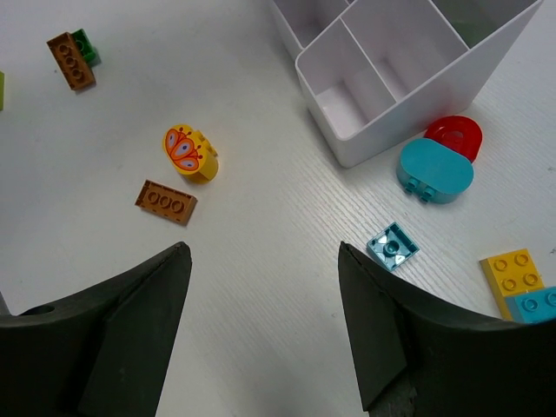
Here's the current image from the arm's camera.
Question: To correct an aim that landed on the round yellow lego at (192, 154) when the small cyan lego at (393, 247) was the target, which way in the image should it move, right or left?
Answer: right

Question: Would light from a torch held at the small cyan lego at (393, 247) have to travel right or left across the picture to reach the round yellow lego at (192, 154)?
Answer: left

